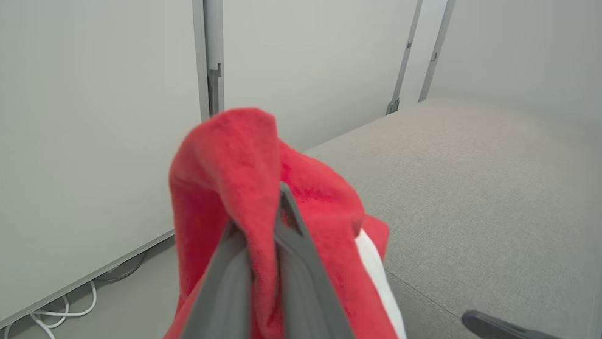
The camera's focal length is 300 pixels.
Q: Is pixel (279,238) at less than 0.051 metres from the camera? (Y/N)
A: N
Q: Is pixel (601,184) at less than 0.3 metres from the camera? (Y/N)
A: N
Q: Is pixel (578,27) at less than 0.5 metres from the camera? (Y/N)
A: N
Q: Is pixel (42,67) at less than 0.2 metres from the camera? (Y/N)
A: N
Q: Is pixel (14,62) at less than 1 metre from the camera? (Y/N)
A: Y
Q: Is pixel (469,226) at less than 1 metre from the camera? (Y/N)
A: Y
